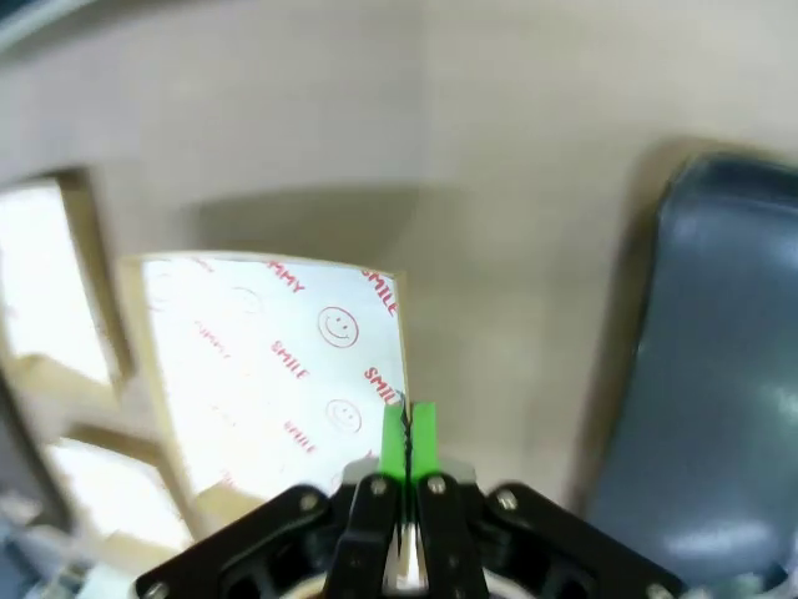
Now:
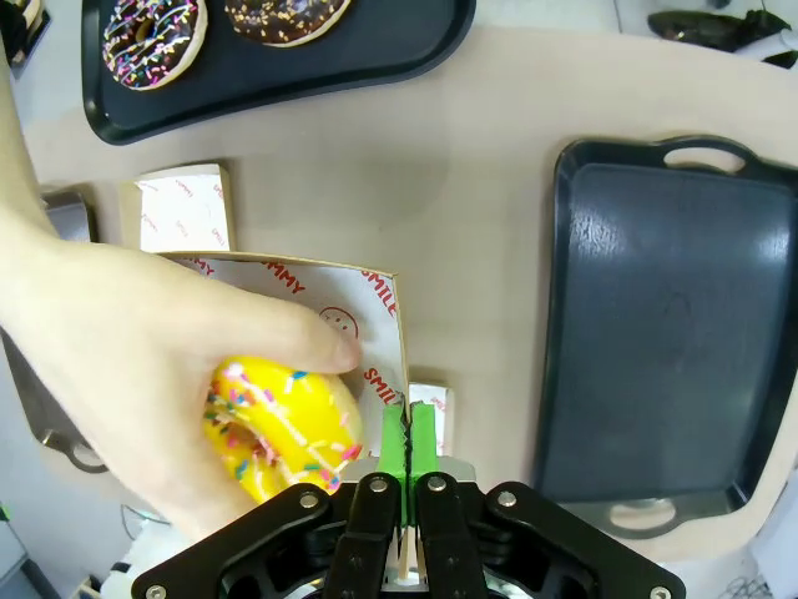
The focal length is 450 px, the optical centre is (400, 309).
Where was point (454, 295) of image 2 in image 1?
[454, 390]
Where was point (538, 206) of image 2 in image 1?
[612, 252]
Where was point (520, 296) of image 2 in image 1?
[563, 394]
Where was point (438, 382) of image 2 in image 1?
hidden
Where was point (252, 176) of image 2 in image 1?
[119, 186]
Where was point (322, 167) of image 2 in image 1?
[222, 170]
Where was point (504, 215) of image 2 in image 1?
[552, 265]
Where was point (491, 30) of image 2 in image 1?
out of view
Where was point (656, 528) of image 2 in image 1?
out of view
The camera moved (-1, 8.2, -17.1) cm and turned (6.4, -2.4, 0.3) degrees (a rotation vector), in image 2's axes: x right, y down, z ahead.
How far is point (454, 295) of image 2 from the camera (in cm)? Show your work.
Match in image 1: (454, 390)
Lens distortion: small
With the camera's turn undone = (454, 390) rotated by (-6.4, 2.4, -0.3) degrees = (476, 444)
Disparity in y = 444 − 295 = 149 px
Pixels from centre = 444 − 309 = 135 px
Depth = (focal length × move down − pixels from centre × move ahead) ÷ disparity = (450 × 8.2 − 135 × (-17.1)) ÷ 149 = (3690 − (-2308.5)) ÷ 149 = 5998.5 ÷ 149 = 40.3 cm
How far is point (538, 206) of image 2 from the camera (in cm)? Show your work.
Match in image 1: (612, 252)
Lens distortion: too large to triangulate
Depth ≈ 36.3 cm
